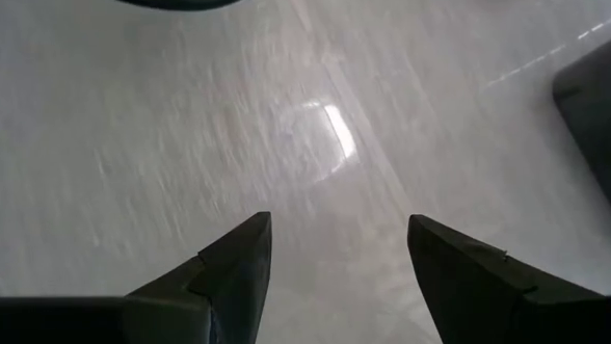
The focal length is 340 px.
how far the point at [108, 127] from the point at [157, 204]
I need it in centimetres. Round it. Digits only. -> 7
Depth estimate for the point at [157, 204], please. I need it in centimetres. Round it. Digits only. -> 24
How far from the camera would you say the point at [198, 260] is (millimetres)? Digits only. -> 72
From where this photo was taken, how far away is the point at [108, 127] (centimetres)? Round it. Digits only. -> 24
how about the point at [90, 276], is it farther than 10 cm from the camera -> Yes.
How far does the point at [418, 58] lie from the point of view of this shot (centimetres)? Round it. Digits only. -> 26
